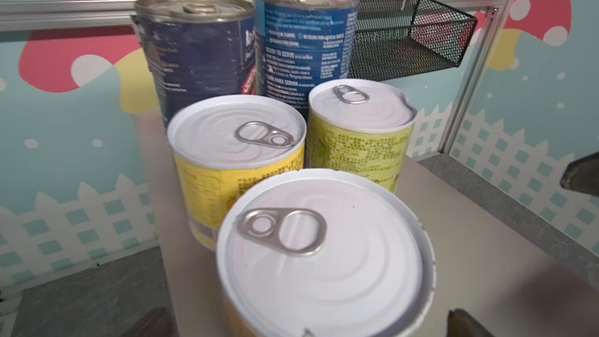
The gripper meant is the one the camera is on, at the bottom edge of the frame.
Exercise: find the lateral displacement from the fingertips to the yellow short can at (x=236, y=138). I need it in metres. Left 0.036 m.
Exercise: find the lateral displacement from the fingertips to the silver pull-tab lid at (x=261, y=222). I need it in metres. Left 0.016 m.
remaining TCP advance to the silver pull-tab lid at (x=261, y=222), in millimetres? 24 mm.
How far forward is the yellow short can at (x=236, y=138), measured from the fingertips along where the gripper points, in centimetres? 7.9 cm.
